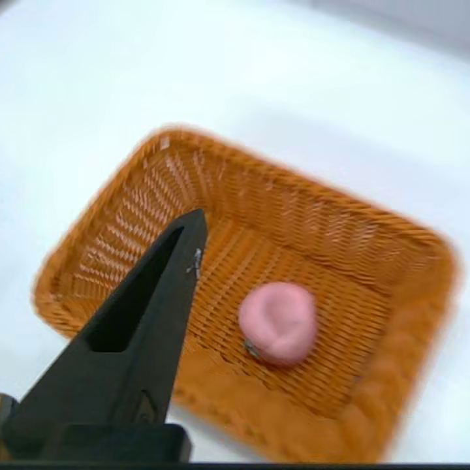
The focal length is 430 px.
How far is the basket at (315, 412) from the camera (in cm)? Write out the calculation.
Actual size ≈ 32.8 cm
Opposite edges: (78, 221), (417, 374)
Size in the image = √((417 - 78)² + (374 - 221)²) = 372 px
Depth = focal length · actual size / size in the image = 430 · 32.8 / 372 = 37.9 cm
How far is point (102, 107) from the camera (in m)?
0.56
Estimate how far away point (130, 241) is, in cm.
43.8
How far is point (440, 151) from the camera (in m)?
0.54
